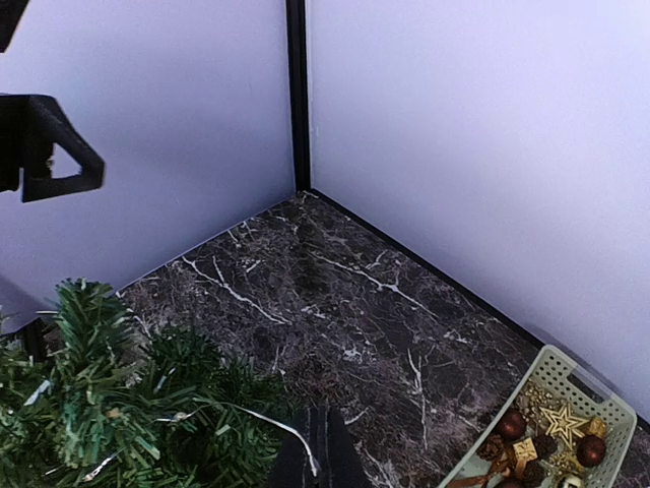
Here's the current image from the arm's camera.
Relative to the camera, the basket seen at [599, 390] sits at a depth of 0.370 meters.
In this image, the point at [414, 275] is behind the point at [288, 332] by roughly 0.091 meters.
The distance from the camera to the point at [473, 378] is 0.490 meters.
